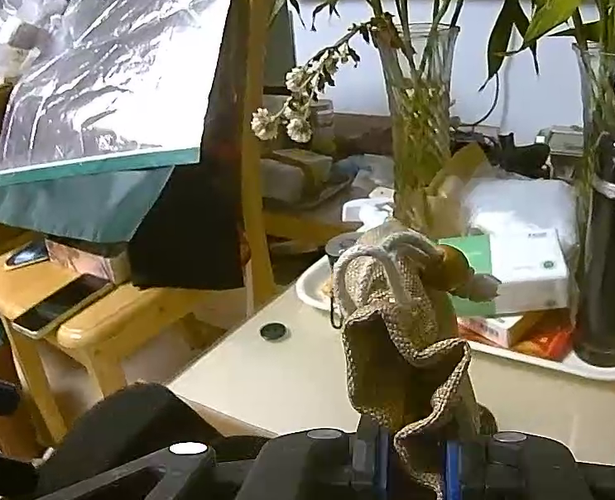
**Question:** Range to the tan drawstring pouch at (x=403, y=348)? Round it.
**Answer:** 4 in.

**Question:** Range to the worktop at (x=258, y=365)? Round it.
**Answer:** 27 in.

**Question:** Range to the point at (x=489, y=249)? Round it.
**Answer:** 25 in.

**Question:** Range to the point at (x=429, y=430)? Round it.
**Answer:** 4 in.

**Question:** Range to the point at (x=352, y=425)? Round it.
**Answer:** 23 in.

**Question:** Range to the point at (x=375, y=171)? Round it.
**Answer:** 43 in.

